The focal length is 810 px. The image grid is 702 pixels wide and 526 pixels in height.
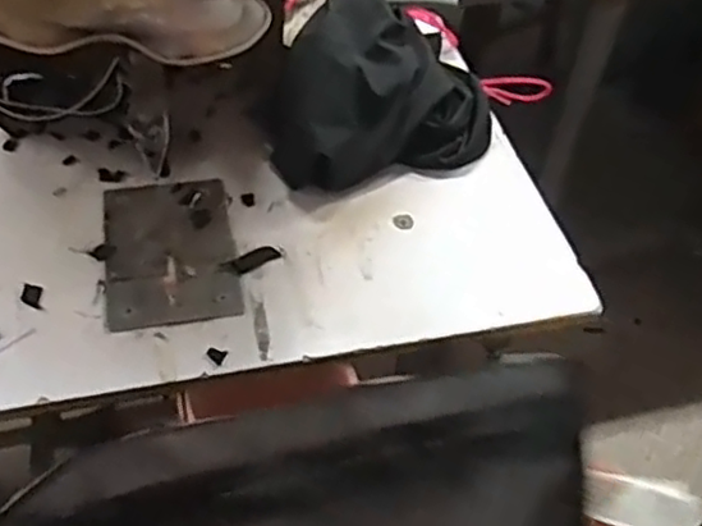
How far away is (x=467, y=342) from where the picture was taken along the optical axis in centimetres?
57.4

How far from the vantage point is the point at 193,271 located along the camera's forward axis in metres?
0.59

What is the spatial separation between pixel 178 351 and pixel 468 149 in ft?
0.97

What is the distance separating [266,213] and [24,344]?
201mm

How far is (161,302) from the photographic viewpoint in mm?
572

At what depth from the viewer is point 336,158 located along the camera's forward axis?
63.6 cm

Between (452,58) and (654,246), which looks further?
(654,246)

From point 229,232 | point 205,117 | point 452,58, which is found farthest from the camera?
point 452,58

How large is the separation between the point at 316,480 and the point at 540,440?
14.7 centimetres

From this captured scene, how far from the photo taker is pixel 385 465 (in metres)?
0.49

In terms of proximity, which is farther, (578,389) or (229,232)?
(229,232)

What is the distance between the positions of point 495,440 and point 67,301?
0.31m

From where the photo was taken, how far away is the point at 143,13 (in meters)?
0.43

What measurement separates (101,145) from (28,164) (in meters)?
0.06

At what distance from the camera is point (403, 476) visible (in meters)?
0.49

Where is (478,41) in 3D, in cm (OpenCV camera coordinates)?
(27.2, -47.4, 170.7)

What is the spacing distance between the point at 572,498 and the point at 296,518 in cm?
18.5

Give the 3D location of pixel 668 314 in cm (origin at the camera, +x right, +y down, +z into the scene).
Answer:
(57.0, 9.0, 145.3)

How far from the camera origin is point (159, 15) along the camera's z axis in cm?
43.9

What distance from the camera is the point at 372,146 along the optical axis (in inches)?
25.76

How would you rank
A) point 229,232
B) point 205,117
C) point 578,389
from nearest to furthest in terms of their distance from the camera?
point 578,389 < point 229,232 < point 205,117

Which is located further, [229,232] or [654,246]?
[654,246]

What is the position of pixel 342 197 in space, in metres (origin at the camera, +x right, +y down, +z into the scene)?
(-0.007, -0.053, 0.651)
